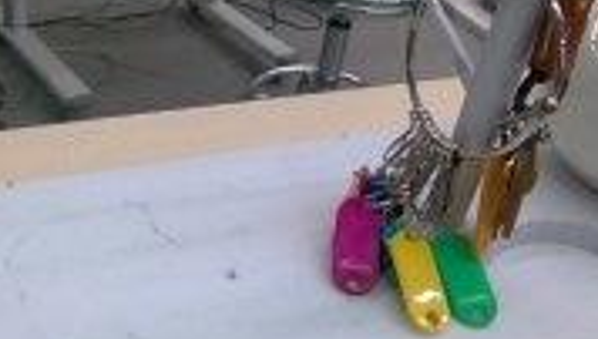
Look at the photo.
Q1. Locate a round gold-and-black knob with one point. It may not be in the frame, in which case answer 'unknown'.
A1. unknown

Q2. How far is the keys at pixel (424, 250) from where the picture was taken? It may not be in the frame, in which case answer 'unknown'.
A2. Its depth is about 33.9 cm.

